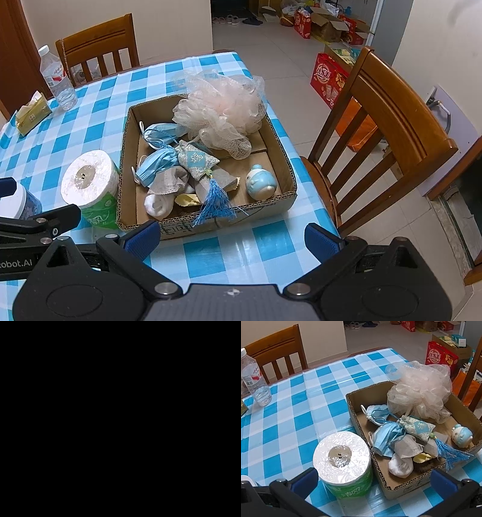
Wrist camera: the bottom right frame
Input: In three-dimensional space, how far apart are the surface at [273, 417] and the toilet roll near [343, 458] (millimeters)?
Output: roughly 347mm
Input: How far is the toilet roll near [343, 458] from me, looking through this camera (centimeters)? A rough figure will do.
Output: roughly 27cm
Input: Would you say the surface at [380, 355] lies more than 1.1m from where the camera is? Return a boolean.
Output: false
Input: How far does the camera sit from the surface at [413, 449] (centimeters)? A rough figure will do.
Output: roughly 30cm
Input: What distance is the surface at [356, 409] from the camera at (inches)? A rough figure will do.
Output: roughly 17in
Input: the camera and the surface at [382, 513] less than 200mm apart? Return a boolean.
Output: false
